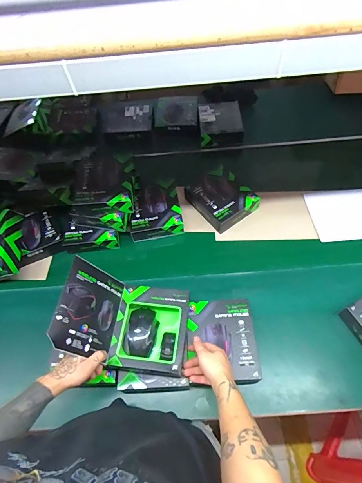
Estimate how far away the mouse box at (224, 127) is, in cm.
113.9
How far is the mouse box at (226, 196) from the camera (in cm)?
95.7
